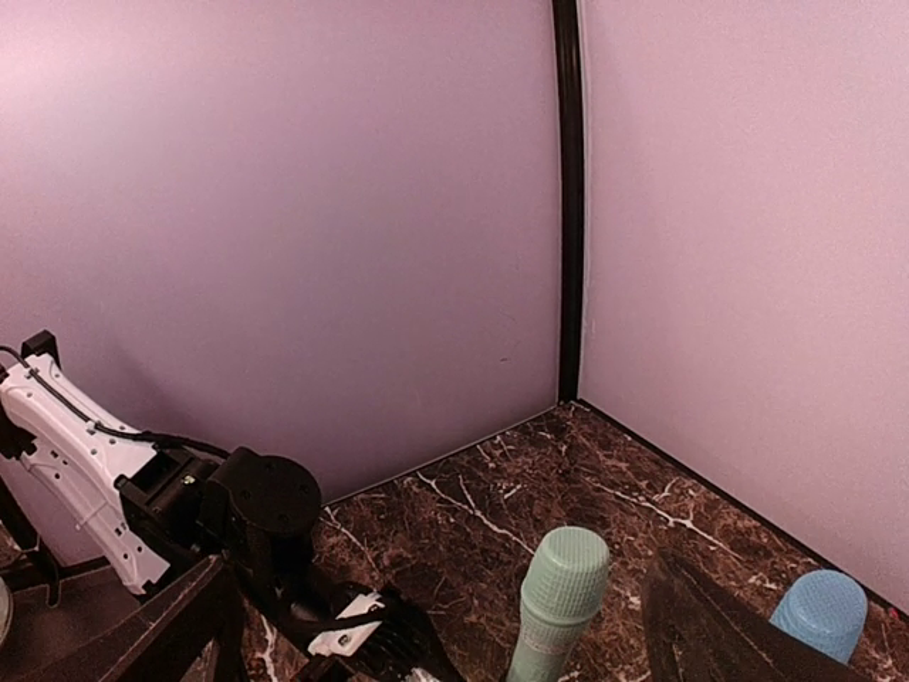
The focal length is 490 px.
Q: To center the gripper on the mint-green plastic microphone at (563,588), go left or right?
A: Right, I think.
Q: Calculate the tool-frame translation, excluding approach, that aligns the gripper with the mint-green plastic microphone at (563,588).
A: Shift 2 in to the right and 5 in down.
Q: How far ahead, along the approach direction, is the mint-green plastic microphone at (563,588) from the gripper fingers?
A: Roughly 3 in.
